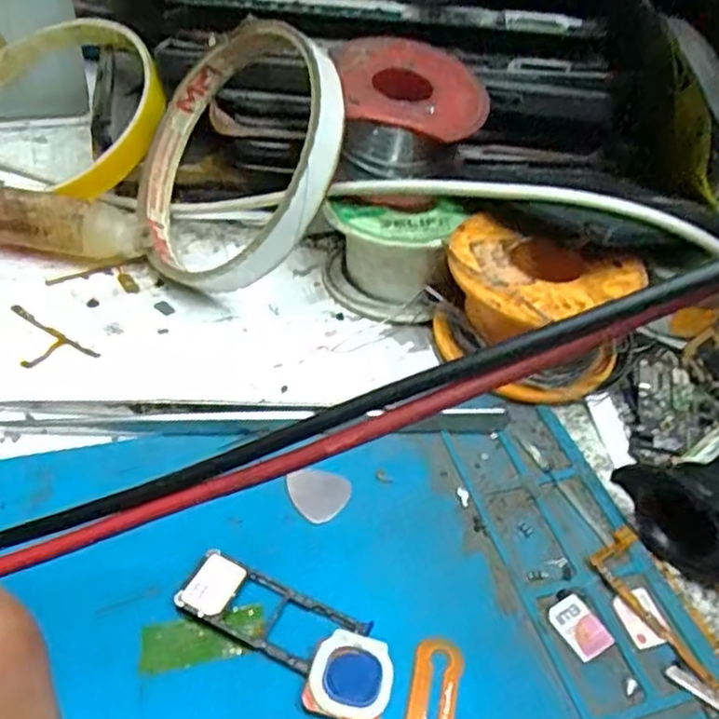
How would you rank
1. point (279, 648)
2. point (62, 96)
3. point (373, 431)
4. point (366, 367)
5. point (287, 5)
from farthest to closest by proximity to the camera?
1. point (62, 96)
2. point (287, 5)
3. point (366, 367)
4. point (279, 648)
5. point (373, 431)

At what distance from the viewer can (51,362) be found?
0.671ft

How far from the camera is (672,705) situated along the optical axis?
0.141m

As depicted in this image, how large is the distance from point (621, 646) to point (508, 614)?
0.077ft

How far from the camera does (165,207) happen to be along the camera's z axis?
0.249m

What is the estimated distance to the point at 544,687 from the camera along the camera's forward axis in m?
0.142

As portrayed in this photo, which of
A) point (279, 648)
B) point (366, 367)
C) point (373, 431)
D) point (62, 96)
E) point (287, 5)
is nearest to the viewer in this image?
point (373, 431)

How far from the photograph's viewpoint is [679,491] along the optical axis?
0.506ft

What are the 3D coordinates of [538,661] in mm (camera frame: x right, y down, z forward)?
(36, 61, 146)

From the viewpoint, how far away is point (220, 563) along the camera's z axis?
155 mm

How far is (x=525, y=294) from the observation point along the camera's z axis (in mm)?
186

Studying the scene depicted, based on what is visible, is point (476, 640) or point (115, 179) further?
point (115, 179)

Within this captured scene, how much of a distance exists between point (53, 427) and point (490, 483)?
4.39 inches

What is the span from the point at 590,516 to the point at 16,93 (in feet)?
0.921

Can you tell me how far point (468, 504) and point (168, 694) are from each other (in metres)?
0.078

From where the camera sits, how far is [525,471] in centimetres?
18.3

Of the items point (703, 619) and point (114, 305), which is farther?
point (114, 305)

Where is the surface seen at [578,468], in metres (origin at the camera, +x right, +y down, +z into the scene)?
(0.056, 0.028, 0.184)

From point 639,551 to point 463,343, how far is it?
7.3 centimetres

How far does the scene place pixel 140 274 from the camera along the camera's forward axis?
237 mm

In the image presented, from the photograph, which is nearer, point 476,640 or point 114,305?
point 476,640

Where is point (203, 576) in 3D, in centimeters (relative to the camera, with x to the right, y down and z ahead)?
(-3.3, 4.5, 15.2)

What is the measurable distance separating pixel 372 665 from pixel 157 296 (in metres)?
0.135
